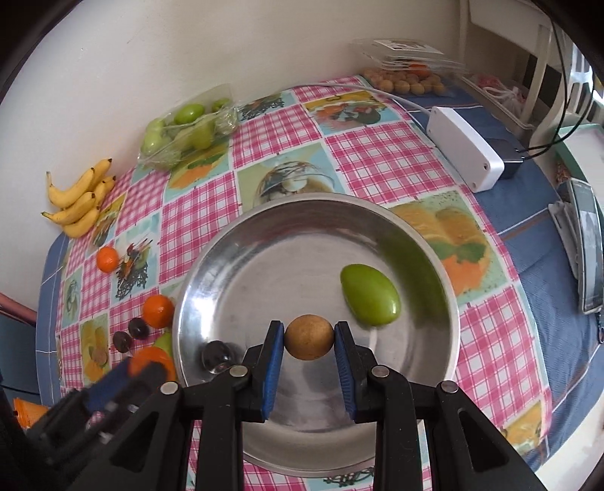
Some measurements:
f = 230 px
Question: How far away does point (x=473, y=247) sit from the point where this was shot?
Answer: 7.2 inches.

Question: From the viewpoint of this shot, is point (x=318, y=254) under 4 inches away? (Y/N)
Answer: N

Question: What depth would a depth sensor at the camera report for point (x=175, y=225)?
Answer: That's 10.5 inches.

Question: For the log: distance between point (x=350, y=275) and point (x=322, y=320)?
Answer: 2.5 inches or so.

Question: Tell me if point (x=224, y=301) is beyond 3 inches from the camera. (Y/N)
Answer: Y

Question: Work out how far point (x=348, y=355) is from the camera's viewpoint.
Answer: Approximately 3.6 inches.

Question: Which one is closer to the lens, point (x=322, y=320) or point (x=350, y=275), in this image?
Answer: It looks like point (x=322, y=320) is nearer.

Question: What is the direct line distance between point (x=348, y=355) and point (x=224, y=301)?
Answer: I get 6.1 inches.

